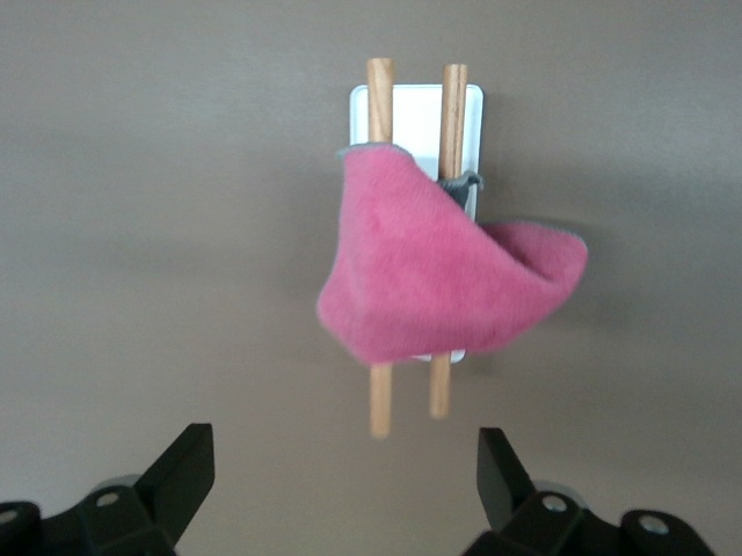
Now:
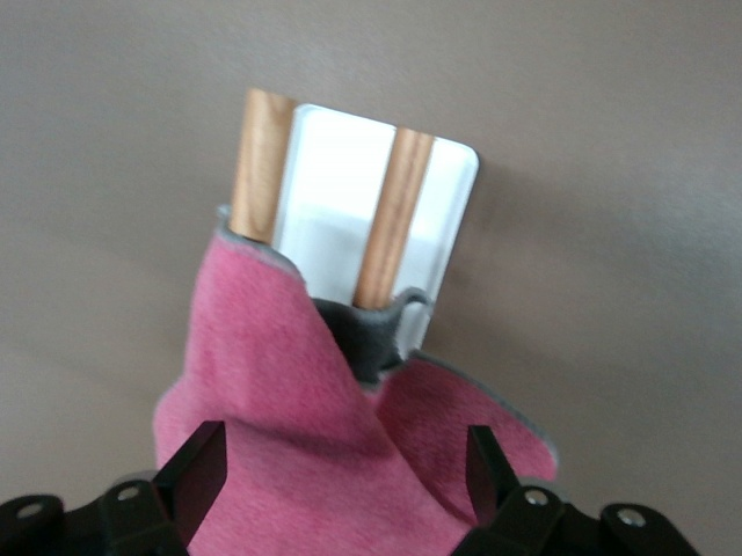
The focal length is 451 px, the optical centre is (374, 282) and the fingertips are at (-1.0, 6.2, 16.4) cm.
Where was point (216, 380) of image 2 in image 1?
[382, 229]
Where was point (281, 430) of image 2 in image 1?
[428, 241]
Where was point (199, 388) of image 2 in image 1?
[371, 240]
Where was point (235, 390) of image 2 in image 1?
[397, 228]
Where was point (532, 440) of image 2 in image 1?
[568, 238]
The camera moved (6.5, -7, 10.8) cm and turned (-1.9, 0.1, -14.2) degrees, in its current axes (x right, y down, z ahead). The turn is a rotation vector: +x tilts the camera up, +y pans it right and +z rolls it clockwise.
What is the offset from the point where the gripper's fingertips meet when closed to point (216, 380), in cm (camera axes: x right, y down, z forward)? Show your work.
Same point in image 1: (382, 229)
Lens distortion: small
Without the rotation = (382, 229) rotated by (1.9, -0.1, 14.2) degrees = (396, 217)
Disparity in x = 396 − 216 = 180 px
Pixels from centre = 396 − 374 = 22 px
Depth = (focal length × move right − pixels from centre × move ahead) ÷ disparity = (451 × 6.5 − 22 × 10.8) ÷ 180 = (2931.5 − 237.6) ÷ 180 = 2693.9 ÷ 180 = 15.0 cm
Right of the camera = (x − centre x) × depth ÷ focal length = (216 − 374) × 15.0 ÷ 451 = -5.3 cm
Down from the camera = (y − centre y) × depth ÷ focal length = (380 − 282) × 15.0 ÷ 451 = 3.3 cm
Offset = (right, down, depth) − fingertips = (-5.3, 3.3, 15.0) − (-1.0, 6.2, 16.4) = (-4.3, -2.9, -1.4) cm
Between the fingers? no
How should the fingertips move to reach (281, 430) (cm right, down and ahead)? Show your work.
Same point in image 1: (428, 241)
Lens distortion: small
Without the rotation = (428, 241) rotated by (1.9, -0.1, 14.2) degrees = (438, 241)
Disparity in y = 241 − 430 = -189 px
Pixels from centre = 241 − 282 = -41 px
Depth = (focal length × move down − pixels from centre × move ahead) ÷ disparity = (451 × (-7) − (-41) × 10.8) ÷ (-189) = (-3157 − (-442.8)) ÷ (-189) = -2714.2 ÷ (-189) = 14.4 cm
Right of the camera = (x − centre x) × depth ÷ focal length = (281 − 374) × 14.4 ÷ 451 = -3.0 cm
Down from the camera = (y − centre y) × depth ÷ focal length = (430 − 282) × 14.4 ÷ 451 = 4.7 cm
Offset = (right, down, depth) − fingertips = (-3.0, 4.7, 14.4) − (-1.0, 6.2, 16.4) = (-2.0, -1.5, -2.0) cm
Between the fingers? maybe
